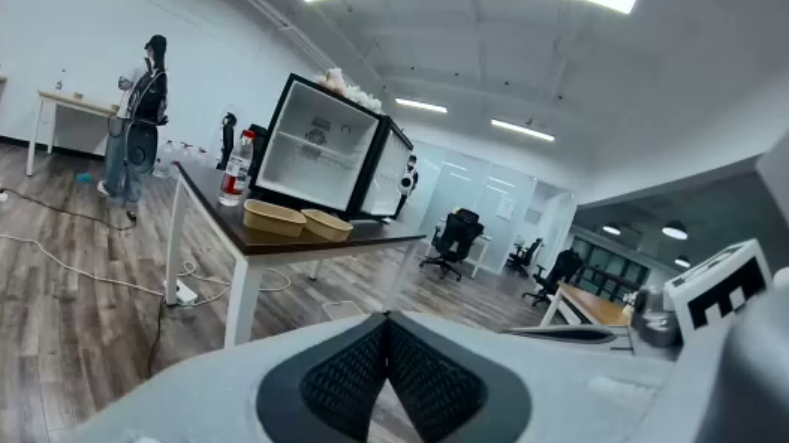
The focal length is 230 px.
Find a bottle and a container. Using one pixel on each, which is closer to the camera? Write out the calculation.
Bottle: pixel (235, 177), depth ≈ 59.1 cm
Container: pixel (262, 217), depth ≈ 53.0 cm
Compare the depths: 53.0 < 59.1
Closer to the camera: container
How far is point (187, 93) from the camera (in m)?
2.40
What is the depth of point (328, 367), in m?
0.07
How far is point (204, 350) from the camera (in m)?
0.76
